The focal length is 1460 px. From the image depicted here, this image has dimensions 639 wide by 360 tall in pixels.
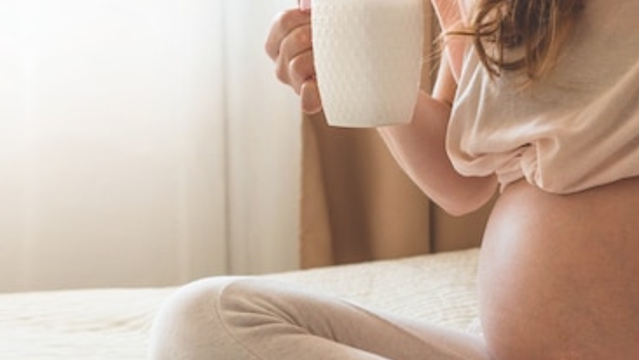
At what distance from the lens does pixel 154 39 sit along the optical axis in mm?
2523

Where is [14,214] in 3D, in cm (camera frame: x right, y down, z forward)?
(-51, 6, 250)

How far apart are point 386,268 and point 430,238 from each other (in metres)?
0.55

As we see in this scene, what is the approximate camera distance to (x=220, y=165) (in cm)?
258

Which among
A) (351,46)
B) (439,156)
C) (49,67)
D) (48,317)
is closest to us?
(351,46)

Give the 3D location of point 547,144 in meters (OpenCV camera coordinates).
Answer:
(0.20, -0.03, 1.28)

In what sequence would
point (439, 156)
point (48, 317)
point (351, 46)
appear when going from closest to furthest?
1. point (351, 46)
2. point (439, 156)
3. point (48, 317)

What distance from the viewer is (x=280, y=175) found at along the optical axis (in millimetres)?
2609

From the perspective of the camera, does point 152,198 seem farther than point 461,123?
Yes

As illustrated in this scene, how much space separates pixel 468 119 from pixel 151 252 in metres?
1.31

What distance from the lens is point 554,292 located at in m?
1.25

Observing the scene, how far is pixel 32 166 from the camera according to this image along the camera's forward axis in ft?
8.12

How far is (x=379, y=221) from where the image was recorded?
2540 mm

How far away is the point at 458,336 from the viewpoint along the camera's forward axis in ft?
4.56

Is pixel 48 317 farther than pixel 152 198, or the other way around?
pixel 152 198

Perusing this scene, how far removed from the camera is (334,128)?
2484 mm

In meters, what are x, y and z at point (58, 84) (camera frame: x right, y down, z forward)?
(-0.44, -0.16, 2.47)

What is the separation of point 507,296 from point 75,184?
1.36m

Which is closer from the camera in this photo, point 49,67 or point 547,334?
point 547,334

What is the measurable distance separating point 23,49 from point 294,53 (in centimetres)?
118

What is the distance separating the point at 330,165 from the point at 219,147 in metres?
0.20

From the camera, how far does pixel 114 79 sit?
2.51 meters

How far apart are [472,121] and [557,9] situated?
0.14 m
